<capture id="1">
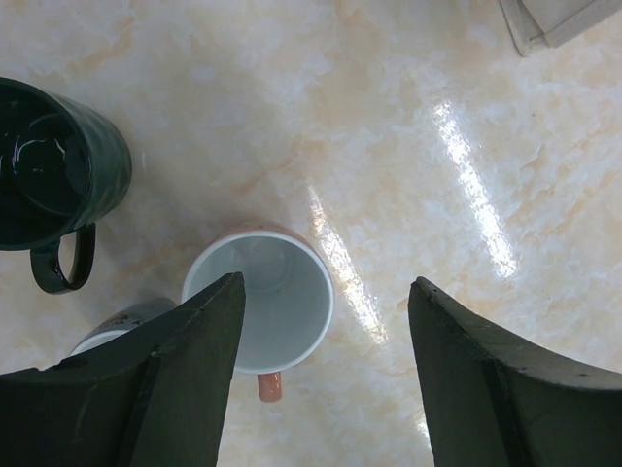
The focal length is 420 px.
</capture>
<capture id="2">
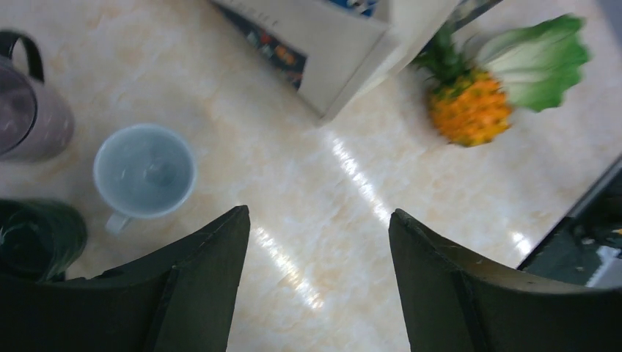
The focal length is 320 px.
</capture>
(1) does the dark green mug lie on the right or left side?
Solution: left
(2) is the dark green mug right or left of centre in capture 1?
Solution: left
